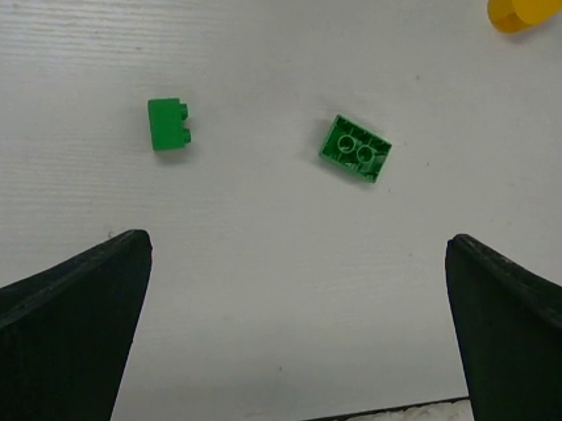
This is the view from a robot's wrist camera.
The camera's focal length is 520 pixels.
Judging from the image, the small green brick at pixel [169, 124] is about 3.2 centimetres long.
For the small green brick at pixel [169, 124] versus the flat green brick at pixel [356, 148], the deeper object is the flat green brick.
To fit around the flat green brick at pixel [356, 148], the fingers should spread 4.5 centimetres.
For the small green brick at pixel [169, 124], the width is 2.1 centimetres.
